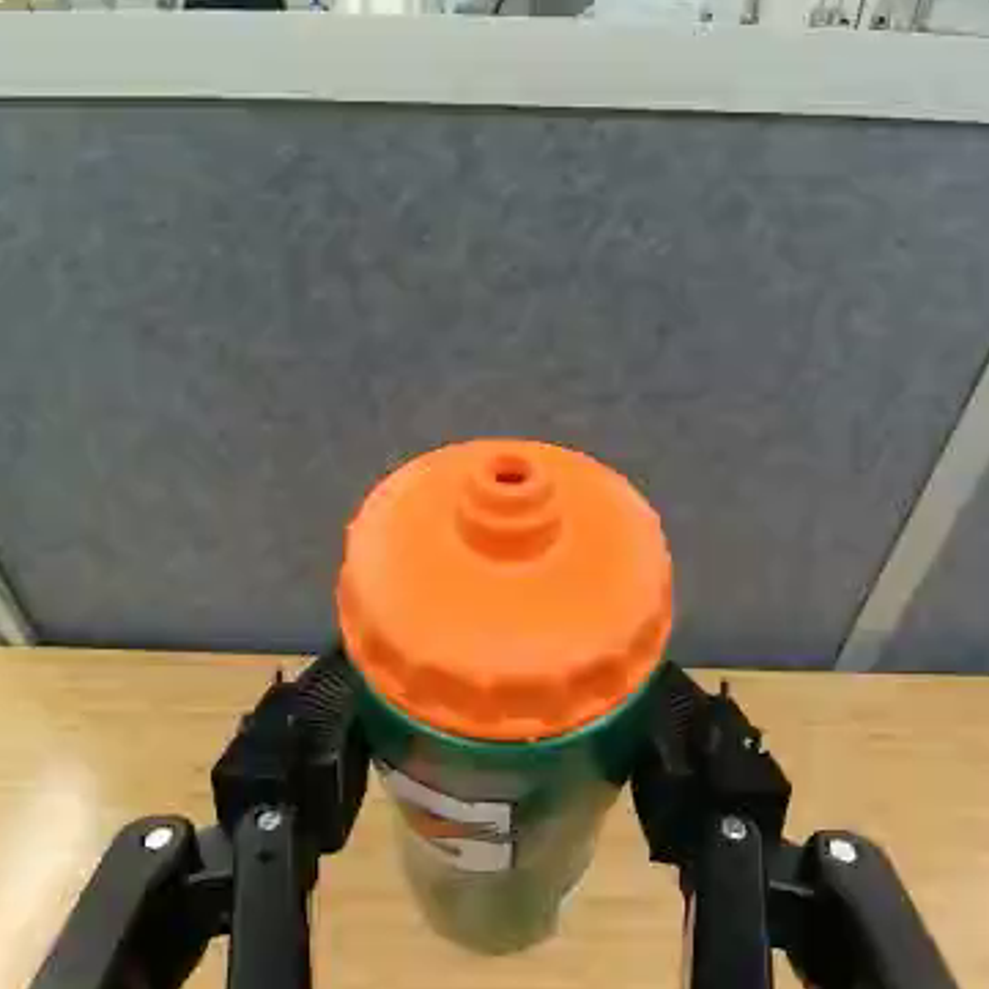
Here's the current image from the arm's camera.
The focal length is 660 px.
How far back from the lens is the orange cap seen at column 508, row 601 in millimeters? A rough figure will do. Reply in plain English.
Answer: The range from the camera to the orange cap seen at column 508, row 601 is 117 mm.
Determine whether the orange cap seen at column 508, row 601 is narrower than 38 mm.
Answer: nope
